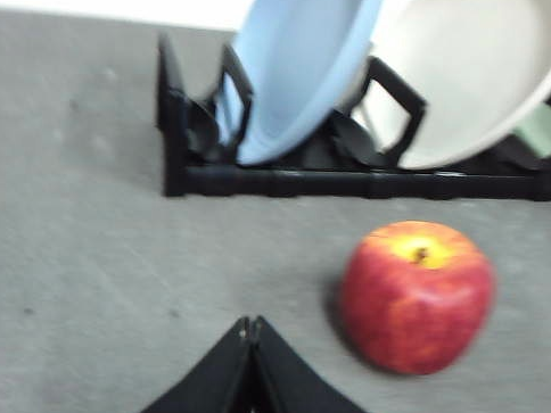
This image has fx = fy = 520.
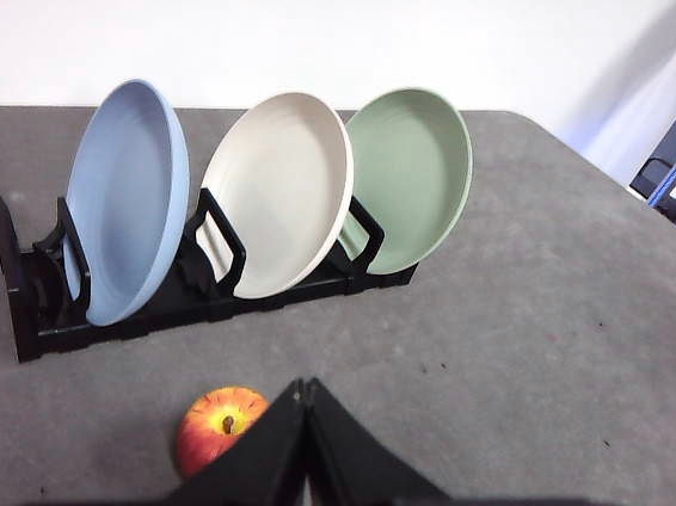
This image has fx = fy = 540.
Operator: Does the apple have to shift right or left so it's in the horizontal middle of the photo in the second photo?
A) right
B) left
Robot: A
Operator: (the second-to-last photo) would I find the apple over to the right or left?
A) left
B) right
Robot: B
